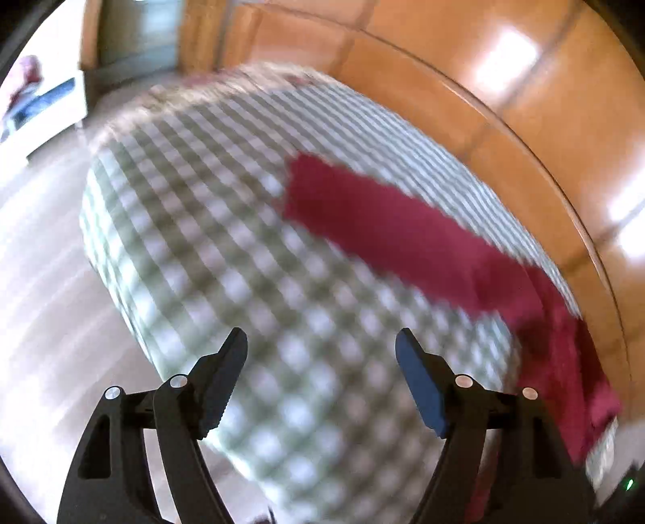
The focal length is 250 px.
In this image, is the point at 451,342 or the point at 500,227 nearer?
the point at 451,342

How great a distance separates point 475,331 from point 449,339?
1.96 inches

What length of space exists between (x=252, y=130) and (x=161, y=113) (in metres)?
0.137

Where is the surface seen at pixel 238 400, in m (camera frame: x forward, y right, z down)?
(0.128, -0.051, 0.079)

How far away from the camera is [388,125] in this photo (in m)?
0.404

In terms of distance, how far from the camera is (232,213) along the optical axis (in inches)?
7.62

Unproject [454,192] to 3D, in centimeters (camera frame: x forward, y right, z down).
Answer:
(36.1, 22.2, -12.6)

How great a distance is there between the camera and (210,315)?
0.481 ft

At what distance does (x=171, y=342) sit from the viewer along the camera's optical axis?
12.9cm

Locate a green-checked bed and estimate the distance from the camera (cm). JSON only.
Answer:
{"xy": [226, 258], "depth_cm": 17.1}

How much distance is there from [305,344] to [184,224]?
12.9 centimetres

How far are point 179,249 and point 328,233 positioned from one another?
123mm

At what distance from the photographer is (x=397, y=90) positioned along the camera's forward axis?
0.448 m

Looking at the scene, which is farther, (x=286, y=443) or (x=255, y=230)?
(x=255, y=230)

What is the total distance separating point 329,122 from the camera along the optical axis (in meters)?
0.336

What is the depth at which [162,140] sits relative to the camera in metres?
0.206

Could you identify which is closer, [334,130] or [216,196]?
[216,196]

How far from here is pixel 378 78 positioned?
17.78 inches
